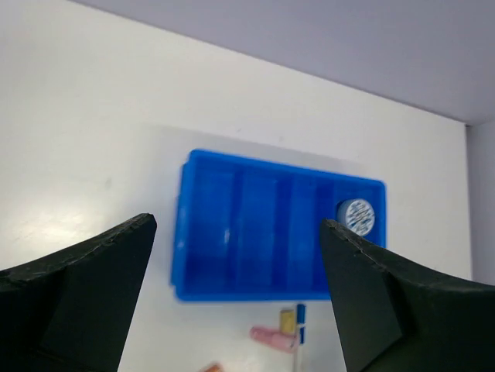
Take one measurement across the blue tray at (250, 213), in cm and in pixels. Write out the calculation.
Real size ≈ 19.4 cm
Edge pixels: (274, 299), (287, 165)
Size in the image = √((287 − 274)² + (299 − 165)²) = 135 px
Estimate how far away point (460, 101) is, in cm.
66.9
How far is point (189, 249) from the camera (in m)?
0.46
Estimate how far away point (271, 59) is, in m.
0.56
